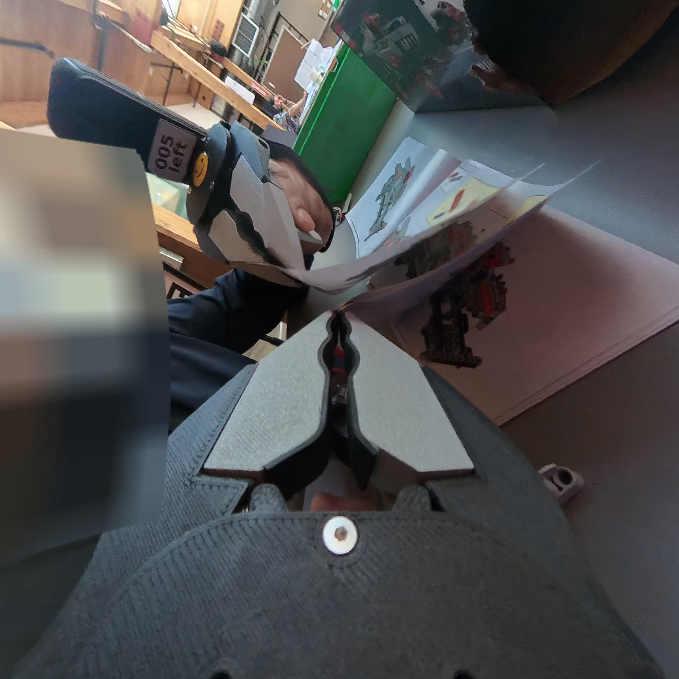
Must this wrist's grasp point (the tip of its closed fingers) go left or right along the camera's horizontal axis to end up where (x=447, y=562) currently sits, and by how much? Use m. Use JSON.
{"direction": "right", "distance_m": 0.018}

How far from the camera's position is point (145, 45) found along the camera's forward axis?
3923mm

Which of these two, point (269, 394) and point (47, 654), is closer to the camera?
point (47, 654)

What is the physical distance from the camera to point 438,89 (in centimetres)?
27.8

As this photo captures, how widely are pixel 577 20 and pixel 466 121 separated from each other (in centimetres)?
13.7

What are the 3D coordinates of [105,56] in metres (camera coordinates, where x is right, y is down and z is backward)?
(-3.181, -3.844, -3.873)

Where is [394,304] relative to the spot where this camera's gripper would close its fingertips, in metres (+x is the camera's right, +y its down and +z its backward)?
(0.034, -0.007, -0.020)

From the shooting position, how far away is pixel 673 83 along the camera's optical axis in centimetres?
13.6

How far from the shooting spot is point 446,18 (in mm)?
185

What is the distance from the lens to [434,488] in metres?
0.061

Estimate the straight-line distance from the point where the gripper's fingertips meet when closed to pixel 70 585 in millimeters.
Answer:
322

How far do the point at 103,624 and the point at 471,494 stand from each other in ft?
0.213

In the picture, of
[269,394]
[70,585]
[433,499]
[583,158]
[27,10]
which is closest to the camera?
[433,499]

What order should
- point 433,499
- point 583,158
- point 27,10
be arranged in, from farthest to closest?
point 27,10 > point 583,158 > point 433,499

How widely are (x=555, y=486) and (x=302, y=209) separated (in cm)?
20.7

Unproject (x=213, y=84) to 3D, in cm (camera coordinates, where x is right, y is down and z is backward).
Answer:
(-187.9, -380.7, -425.7)

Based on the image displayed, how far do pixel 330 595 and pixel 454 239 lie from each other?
0.215 m

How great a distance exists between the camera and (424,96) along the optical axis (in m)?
0.315

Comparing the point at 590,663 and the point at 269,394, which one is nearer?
the point at 590,663

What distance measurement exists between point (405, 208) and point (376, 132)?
301 millimetres

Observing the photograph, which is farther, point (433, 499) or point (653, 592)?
point (653, 592)

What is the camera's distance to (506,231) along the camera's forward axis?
6.82 inches

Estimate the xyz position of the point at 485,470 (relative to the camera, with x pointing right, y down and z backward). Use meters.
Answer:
(0.033, 0.030, -0.065)

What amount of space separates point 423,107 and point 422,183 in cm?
14.6

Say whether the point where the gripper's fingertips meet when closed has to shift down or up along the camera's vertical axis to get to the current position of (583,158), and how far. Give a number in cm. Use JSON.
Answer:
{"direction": "up", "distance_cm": 8.7}

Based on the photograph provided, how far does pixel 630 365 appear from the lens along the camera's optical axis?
0.110 meters

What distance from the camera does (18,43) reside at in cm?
287.4
